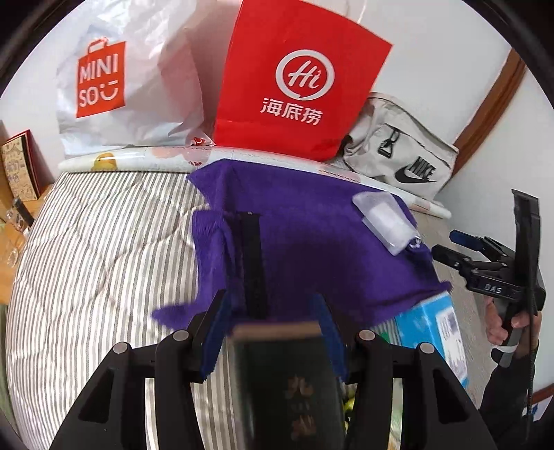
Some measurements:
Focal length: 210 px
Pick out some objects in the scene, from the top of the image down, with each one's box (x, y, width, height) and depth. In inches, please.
1. white Nike bag: [344, 93, 114, 107]; 13.3 in
2. purple garment: [153, 160, 297, 168]; 10.8 in
3. clear plastic pouch: [352, 191, 68, 65]; 11.8 in
4. blue box: [395, 292, 73, 96]; 7.5 in

